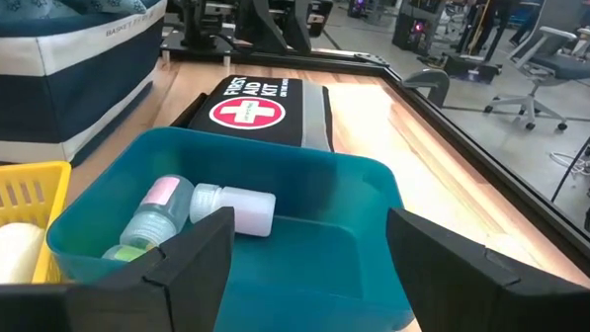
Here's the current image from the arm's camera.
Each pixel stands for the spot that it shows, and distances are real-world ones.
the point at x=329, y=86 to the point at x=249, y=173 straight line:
36 cm
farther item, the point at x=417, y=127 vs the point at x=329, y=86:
the point at x=329, y=86
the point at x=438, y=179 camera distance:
36 cm
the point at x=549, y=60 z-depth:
257 cm
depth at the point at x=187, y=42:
57 cm
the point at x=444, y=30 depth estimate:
386 cm
